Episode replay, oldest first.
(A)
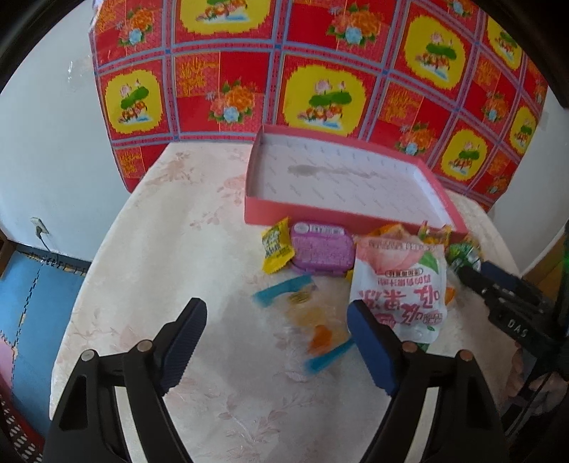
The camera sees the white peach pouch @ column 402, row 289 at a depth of 119 millimeters.
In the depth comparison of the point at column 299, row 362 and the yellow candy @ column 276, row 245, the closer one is the point at column 299, row 362.
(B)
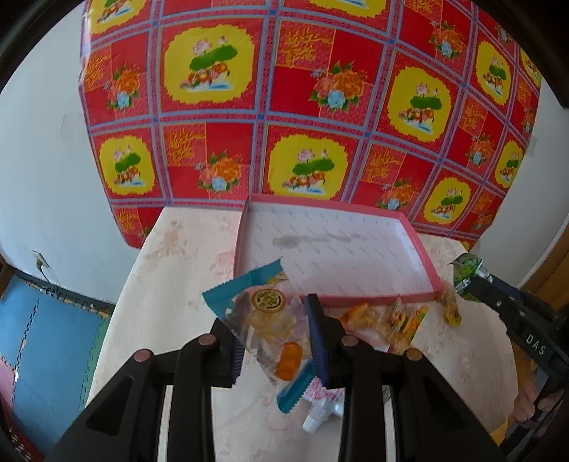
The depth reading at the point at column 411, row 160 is 279 millimeters.
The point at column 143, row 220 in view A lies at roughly 188 millimeters from the camera.
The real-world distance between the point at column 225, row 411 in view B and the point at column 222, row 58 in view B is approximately 375 millimeters.
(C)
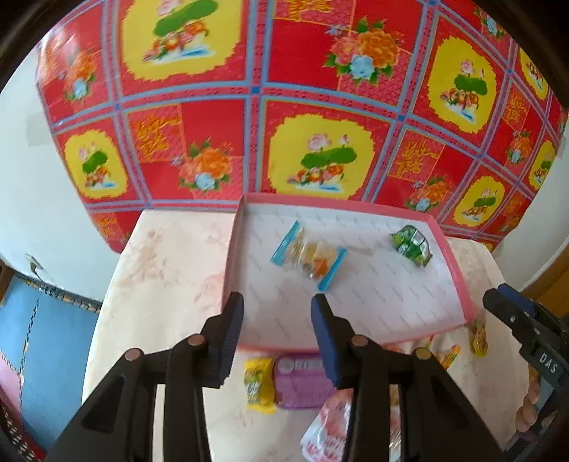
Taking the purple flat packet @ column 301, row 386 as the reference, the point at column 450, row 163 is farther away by 58 millimeters.
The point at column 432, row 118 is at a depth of 162 millimeters.
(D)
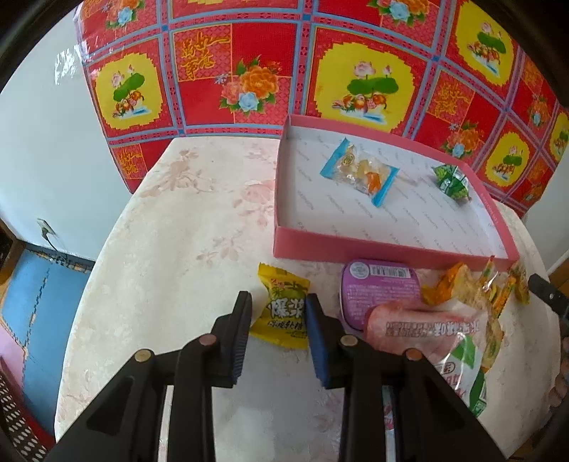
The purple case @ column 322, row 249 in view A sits 173 millimeters from the camera.
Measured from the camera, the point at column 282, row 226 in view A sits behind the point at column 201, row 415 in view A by 72 millimeters.
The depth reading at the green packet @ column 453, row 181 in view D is 190 millimeters.
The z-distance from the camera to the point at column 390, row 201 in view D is 188 millimeters.
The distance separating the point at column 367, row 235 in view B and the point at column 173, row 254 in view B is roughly 298 millimeters.
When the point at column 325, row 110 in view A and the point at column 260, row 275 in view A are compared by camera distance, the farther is the point at column 325, row 110 in view A.
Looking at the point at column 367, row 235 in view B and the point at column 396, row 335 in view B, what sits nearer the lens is the point at column 396, row 335 in view B.
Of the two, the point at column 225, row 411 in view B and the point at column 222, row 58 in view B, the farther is the point at column 222, row 58 in view B.
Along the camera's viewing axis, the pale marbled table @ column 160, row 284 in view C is 199 millimeters out.
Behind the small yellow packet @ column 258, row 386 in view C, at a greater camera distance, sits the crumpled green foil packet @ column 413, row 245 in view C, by 97 millimeters.
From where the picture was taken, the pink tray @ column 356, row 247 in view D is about 127 millimeters away.
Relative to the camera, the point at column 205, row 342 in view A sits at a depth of 132 millimeters.
